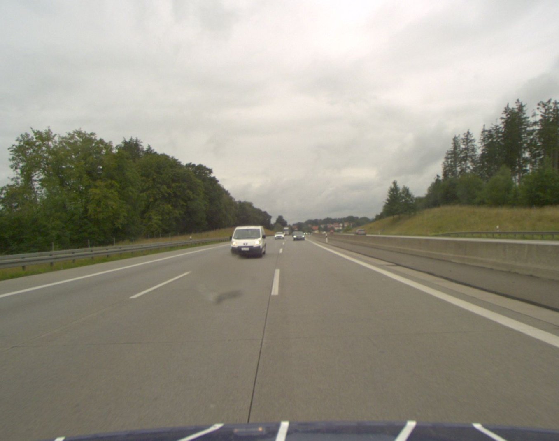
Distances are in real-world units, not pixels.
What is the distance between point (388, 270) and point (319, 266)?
3.46 m

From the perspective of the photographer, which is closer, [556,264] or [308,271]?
[556,264]

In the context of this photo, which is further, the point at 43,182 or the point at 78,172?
the point at 78,172

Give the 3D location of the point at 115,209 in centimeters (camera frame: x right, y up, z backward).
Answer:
(-2412, 150, -5601)

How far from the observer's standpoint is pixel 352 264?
1656cm

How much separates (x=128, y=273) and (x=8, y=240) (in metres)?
38.8

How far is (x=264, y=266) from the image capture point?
17251mm

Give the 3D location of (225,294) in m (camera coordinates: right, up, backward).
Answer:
(-1.44, -2.01, -10.03)

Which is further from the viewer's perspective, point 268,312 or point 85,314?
point 85,314

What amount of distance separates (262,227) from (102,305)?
1609 cm

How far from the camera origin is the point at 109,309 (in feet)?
28.0

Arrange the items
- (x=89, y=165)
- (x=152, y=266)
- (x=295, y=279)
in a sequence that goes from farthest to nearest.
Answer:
(x=89, y=165) → (x=152, y=266) → (x=295, y=279)

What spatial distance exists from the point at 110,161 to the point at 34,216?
57.9 ft

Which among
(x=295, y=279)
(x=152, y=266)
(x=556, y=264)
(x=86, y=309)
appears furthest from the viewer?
(x=152, y=266)

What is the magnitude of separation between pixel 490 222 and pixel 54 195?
194 ft

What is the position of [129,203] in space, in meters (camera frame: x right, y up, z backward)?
(-24.04, 2.67, -61.01)

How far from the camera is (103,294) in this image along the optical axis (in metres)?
10.8

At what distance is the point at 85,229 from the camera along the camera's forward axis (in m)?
52.8

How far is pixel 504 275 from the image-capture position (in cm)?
1134

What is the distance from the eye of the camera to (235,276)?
13764 mm

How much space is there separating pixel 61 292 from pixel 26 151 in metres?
53.3

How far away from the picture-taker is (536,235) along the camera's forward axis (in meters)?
35.0

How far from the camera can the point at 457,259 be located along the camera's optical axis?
47.6 feet
